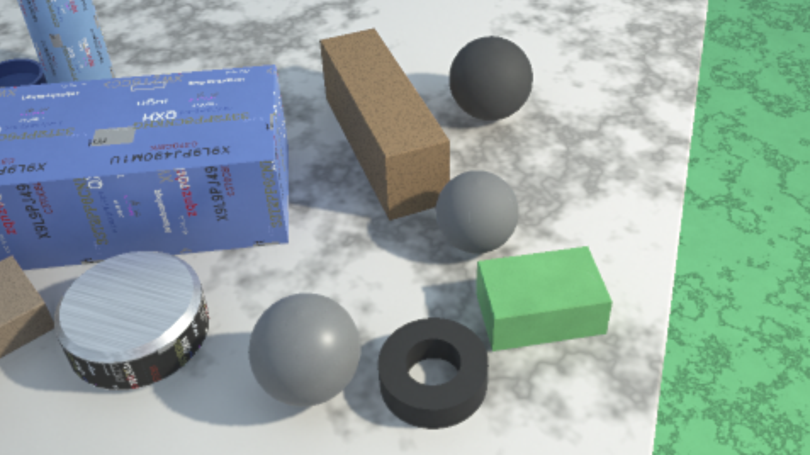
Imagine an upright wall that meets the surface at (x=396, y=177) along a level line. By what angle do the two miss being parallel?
1 degree
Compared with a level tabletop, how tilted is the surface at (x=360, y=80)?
0 degrees
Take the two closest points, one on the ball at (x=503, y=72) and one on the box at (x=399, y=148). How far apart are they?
0.039 metres
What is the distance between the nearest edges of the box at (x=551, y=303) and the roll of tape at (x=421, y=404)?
0.009 metres
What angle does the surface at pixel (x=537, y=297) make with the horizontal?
0 degrees
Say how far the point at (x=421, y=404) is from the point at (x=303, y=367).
0.069 metres
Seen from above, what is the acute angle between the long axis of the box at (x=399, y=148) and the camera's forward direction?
19 degrees
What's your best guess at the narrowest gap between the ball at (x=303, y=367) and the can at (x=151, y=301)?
0.041 metres
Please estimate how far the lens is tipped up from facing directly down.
45 degrees
